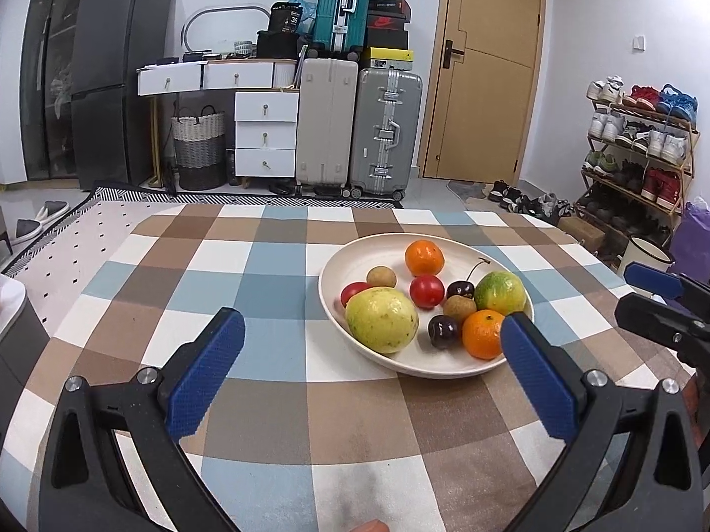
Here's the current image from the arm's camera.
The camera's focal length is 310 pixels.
> Find a checked tablecloth. Give the pixel, then the depth in inches.
261,293, 12.5 in
> Locate a yellow-green guava with one point.
381,319
